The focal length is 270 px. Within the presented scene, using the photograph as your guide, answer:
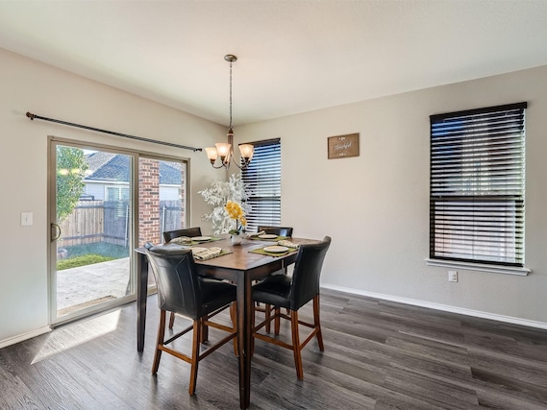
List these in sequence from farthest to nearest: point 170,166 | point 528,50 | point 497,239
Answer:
point 170,166 → point 497,239 → point 528,50

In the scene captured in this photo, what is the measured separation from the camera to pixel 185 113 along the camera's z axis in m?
4.10

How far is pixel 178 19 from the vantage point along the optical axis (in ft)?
6.64

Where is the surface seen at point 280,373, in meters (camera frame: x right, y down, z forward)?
(0.05, 1.26, 1.99)

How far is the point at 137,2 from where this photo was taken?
1856 millimetres

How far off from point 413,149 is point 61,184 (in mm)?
3987

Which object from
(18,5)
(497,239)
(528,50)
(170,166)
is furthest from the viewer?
(170,166)

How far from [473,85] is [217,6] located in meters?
2.81

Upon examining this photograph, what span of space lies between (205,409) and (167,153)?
317 cm

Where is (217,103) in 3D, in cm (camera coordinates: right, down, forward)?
(-77, -142, 373)

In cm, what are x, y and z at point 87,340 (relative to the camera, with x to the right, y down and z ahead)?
(-172, 125, 251)

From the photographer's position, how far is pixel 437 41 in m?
2.25

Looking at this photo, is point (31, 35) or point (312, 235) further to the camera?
point (312, 235)

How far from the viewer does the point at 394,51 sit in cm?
240

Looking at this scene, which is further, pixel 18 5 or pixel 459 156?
pixel 459 156

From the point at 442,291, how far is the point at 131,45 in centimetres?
411

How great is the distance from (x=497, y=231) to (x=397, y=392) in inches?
84.0

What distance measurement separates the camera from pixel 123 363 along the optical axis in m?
2.15

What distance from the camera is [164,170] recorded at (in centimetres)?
392

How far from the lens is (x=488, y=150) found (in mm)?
2853

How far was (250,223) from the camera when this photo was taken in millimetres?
4717

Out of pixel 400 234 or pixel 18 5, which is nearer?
pixel 18 5

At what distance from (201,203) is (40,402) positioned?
9.69 ft
